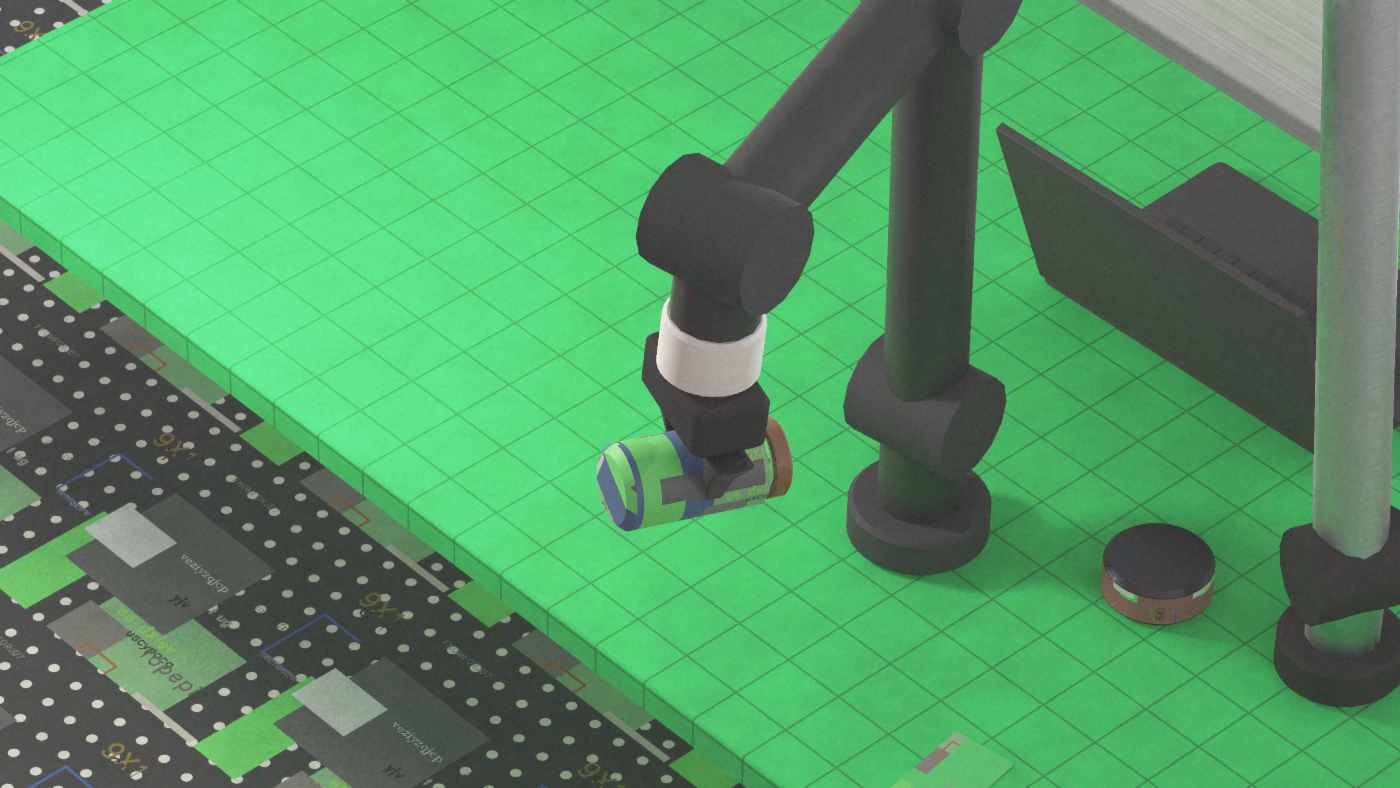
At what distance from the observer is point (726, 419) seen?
4.16 m

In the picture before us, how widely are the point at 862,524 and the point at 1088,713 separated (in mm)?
239

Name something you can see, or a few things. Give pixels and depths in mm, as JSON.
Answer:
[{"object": "can", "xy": [1158, 574], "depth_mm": 4497}]

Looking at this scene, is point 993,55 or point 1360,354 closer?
point 1360,354

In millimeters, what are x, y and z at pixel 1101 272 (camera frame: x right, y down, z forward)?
(316, -96, 4709)

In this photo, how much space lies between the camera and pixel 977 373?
447.0cm

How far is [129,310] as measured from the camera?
4.80m

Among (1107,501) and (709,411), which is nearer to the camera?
(709,411)

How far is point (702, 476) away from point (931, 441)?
0.29 meters

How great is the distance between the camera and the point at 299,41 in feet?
16.54

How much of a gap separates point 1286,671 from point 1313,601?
8.2 centimetres

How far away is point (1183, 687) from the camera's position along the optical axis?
445.5 centimetres

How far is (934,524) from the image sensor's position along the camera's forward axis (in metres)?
4.54

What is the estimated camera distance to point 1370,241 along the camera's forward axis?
4232 mm

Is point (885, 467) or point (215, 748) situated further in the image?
point (215, 748)

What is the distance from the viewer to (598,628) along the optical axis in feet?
14.74

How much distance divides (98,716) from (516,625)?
39.0 cm

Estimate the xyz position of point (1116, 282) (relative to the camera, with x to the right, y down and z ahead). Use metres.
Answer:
(0.327, -0.088, 4.701)
